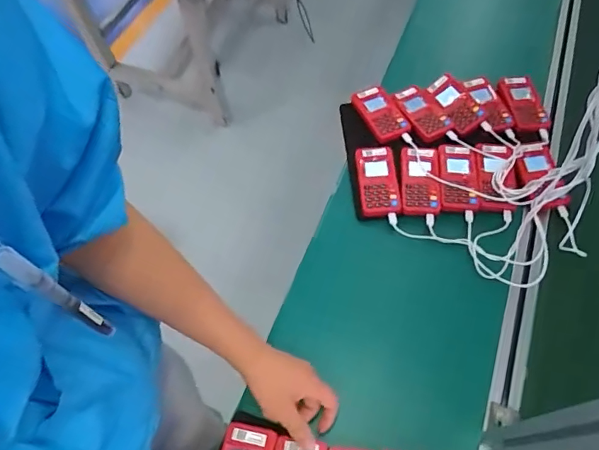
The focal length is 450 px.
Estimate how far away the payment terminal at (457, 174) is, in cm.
73.3
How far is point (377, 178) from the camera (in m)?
0.731
